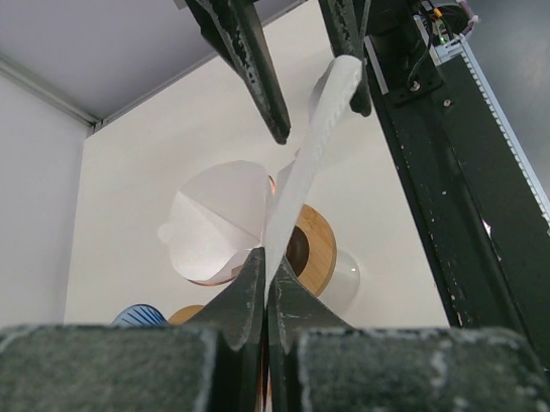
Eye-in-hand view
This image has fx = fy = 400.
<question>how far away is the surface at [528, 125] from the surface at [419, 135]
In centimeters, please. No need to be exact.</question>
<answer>13 cm.</answer>
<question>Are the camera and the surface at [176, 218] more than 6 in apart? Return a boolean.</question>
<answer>True</answer>
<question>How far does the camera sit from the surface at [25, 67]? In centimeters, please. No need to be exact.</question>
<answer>91 cm.</answer>
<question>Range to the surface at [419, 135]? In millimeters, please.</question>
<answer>539 mm.</answer>
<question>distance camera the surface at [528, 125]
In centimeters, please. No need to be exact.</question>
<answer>47 cm.</answer>
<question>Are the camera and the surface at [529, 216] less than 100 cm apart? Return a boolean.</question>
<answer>True</answer>
